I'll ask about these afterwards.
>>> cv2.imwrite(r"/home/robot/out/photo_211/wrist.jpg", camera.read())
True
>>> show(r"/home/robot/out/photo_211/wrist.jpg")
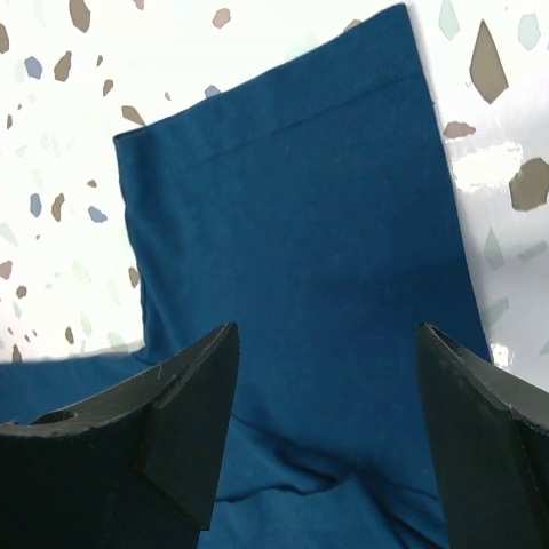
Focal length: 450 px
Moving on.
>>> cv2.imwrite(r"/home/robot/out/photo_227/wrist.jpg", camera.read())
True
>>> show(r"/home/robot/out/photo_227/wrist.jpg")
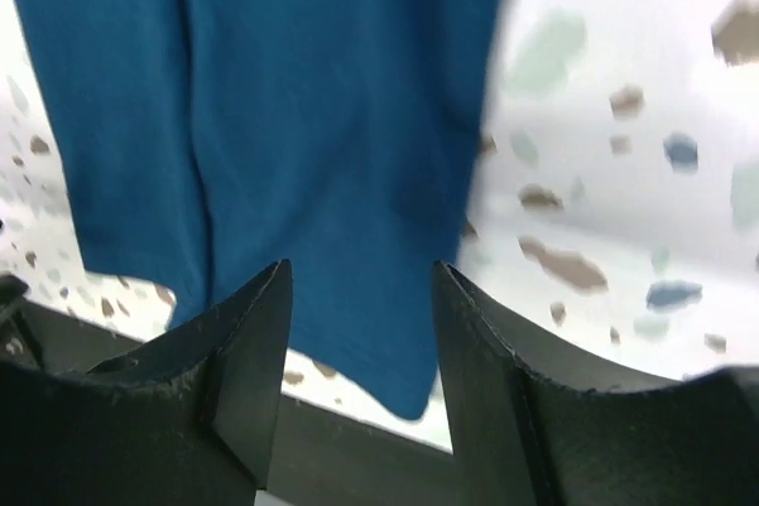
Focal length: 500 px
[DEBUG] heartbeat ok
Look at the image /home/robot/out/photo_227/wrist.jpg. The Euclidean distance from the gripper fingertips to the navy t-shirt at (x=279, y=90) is 7.5 cm.
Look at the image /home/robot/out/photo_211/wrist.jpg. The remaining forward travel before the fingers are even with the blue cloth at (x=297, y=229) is 6.7 cm.
